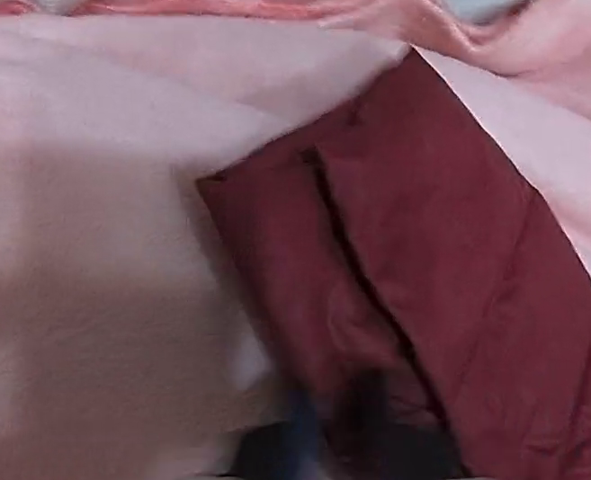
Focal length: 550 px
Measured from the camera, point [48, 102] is 10.9 cm away.
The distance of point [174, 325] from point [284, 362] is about 2.5 cm.
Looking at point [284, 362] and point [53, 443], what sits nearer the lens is point [53, 443].
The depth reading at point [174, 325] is 11.1 cm.
